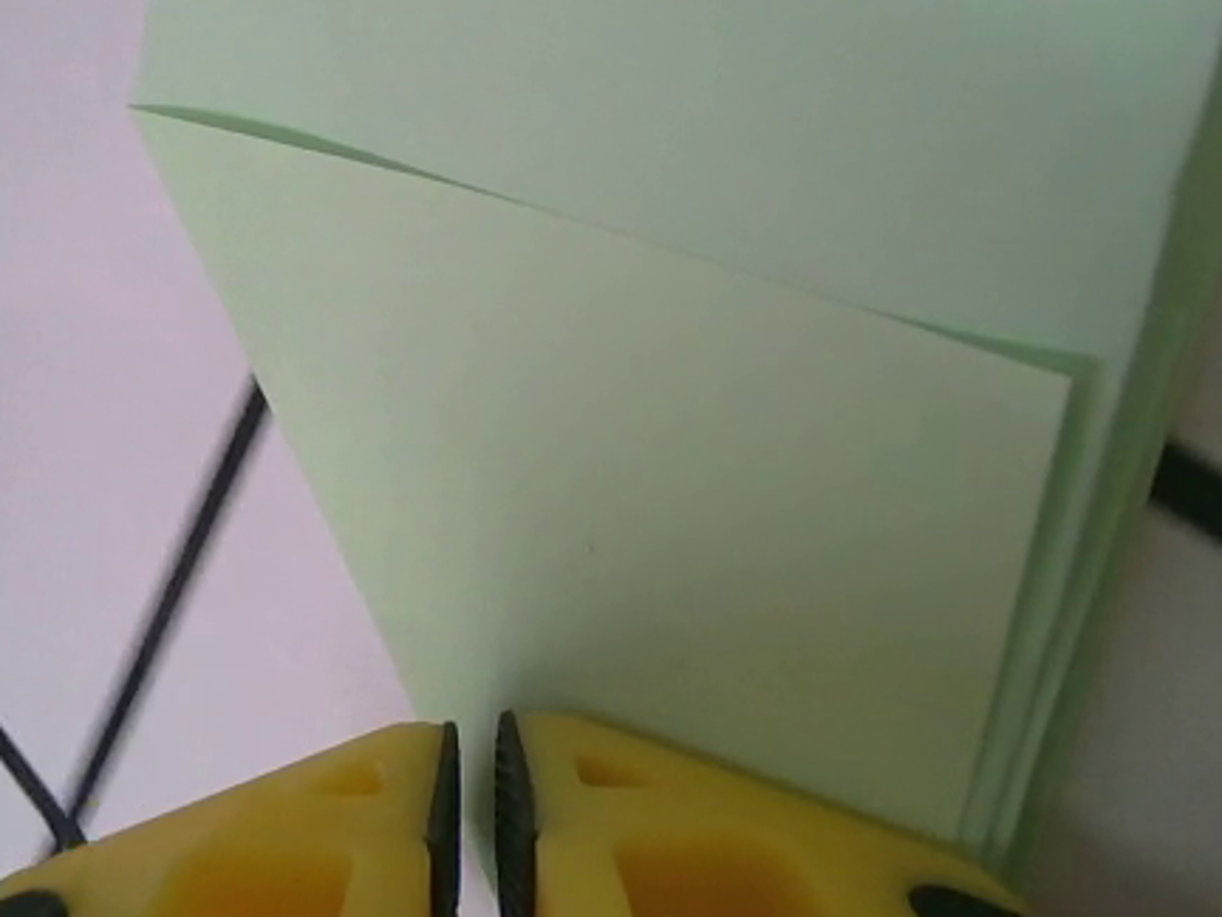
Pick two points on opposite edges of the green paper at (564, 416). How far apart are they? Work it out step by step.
Real size ≈ 4.4 cm
Endpoints: (485, 733), (610, 233)
Apparent size = √((610 - 485)² + (733 - 233)²) = 515 px
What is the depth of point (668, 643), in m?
0.085
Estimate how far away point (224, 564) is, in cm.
11.5
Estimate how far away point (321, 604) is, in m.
0.107
